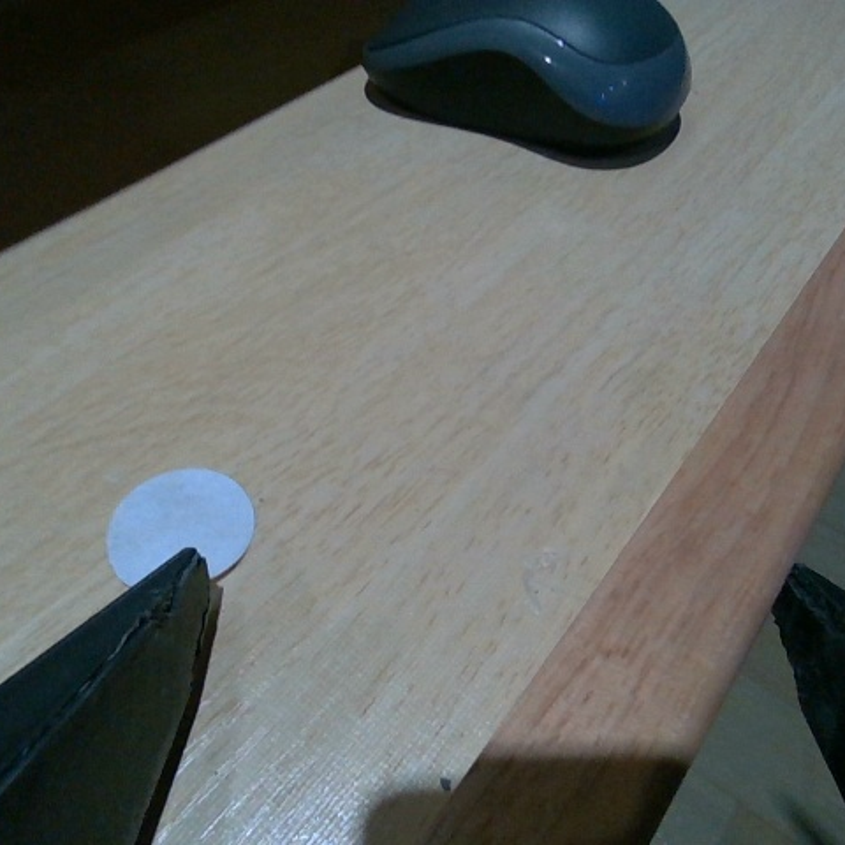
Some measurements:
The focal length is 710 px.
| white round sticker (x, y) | <182, 525> |
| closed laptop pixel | not in frame |
